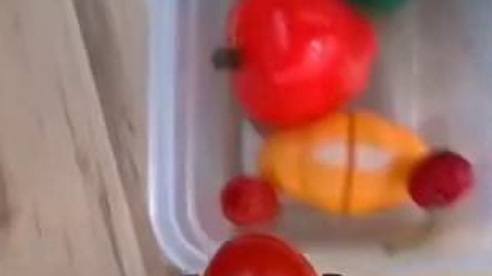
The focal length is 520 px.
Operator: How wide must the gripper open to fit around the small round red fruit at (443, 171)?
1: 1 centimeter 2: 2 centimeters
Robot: 2
